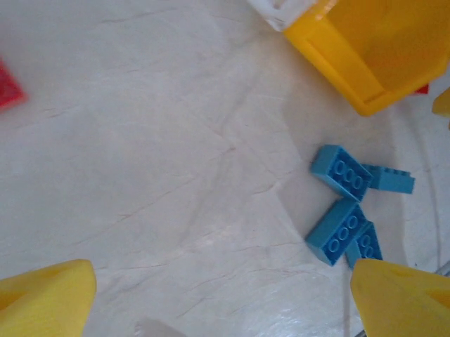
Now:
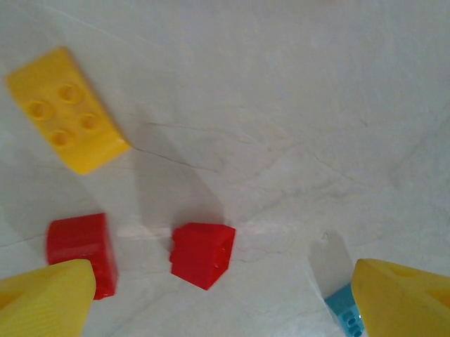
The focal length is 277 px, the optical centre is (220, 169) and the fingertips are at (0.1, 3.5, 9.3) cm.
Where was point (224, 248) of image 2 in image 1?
out of view
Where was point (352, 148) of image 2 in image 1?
[123, 241]
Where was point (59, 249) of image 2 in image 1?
out of view
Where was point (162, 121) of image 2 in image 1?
out of view
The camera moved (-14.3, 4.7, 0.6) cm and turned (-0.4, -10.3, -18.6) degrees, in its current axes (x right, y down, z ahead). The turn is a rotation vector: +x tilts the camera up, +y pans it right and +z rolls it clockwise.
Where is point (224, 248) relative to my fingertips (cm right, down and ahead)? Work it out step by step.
In image 1: out of view, so can't triangulate
Depth by eye: about 17.9 cm
Right of the camera = (x - centre x) * depth / focal length = (224 - 220) * 17.9 / 277 = 0.3 cm
Down from the camera = (y - centre y) * depth / focal length = (248 - 169) * 17.9 / 277 = 5.1 cm
Offset = (right, down, depth) - fingertips = (0.3, 5.1, 17.9) - (0.1, 3.5, 9.3) = (0.2, 1.6, 8.6) cm
Would closing now pinch that exact spot? no
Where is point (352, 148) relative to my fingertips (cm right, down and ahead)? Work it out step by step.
In image 1: (123, 241)
Lens distortion: small
Without the rotation = (123, 241) rotated by (0.4, 10.3, 18.6) degrees = (159, 210)
Shift in x = 159 - 352 = -193 px
Pixels from centre = 159 - 220 = -61 px
Depth = (focal length * move right - pixels from centre * move ahead) / shift = (277 * (-14.3) - (-61) * 0.6) / (-193) = (-3961.1 - (-36.6)) / (-193) = -3924.5 / (-193) = 20.3 cm
Right of the camera = (x - centre x) * depth / focal length = (352 - 220) * 20.3 / 277 = 9.7 cm
Down from the camera = (y - centre y) * depth / focal length = (148 - 169) * 20.3 / 277 = -1.5 cm
Offset = (right, down, depth) - fingertips = (9.7, -1.5, 20.3) - (0.1, 3.5, 9.3) = (9.6, -5.0, 11.0) cm
Would closing now pinch that exact spot? no
